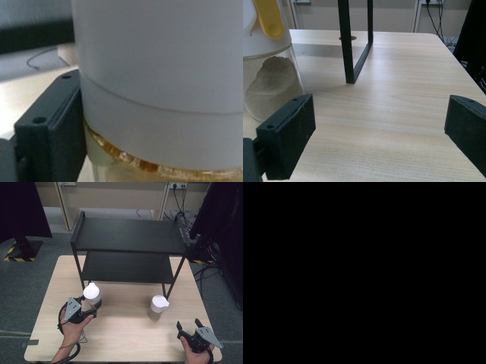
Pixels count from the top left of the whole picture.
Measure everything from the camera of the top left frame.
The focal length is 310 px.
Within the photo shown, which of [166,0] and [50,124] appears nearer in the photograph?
[166,0]

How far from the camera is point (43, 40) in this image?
0.459 ft

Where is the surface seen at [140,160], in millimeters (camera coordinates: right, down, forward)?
(4, 15, 70)

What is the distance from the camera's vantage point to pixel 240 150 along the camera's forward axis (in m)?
0.063

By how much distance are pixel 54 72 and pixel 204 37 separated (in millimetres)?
416

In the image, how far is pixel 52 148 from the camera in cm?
7.3

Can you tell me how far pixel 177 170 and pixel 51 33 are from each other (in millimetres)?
96

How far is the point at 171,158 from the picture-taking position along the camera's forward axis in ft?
0.216

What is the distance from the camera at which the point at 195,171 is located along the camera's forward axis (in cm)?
6.6

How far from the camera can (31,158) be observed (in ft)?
0.246

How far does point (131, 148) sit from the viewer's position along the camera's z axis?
2.75 inches

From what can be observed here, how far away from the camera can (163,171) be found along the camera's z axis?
6.8cm

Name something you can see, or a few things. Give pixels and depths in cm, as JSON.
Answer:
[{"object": "jar", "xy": [194, 37], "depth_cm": 5.2}]

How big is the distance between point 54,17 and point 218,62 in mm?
105

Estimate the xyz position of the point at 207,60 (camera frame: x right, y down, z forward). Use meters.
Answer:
(0.015, -0.006, 0.053)
